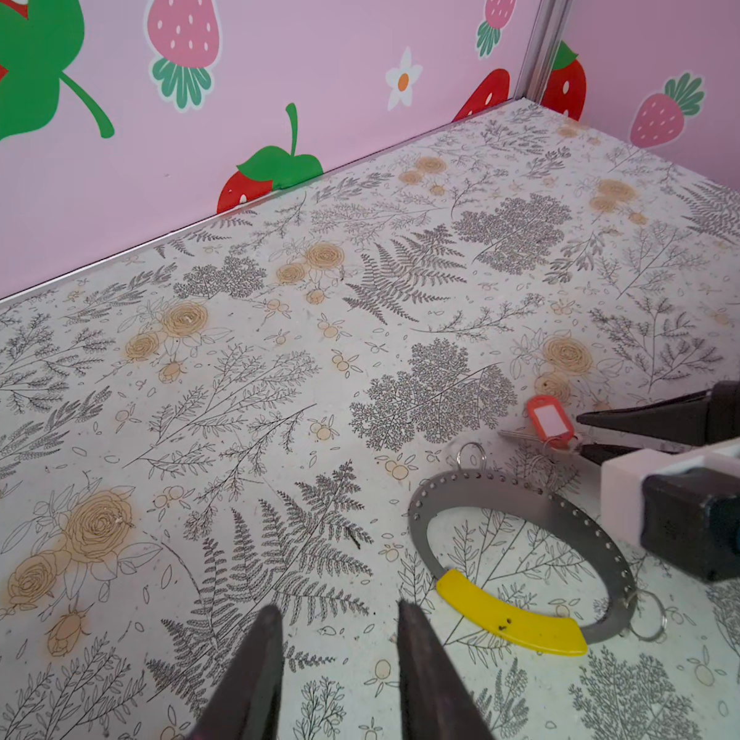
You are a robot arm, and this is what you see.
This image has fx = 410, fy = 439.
<question>I need the distance between the fingertips and the yellow segment at pixel x=511, y=613. Roughly is fine.</question>
<answer>around 18cm</answer>
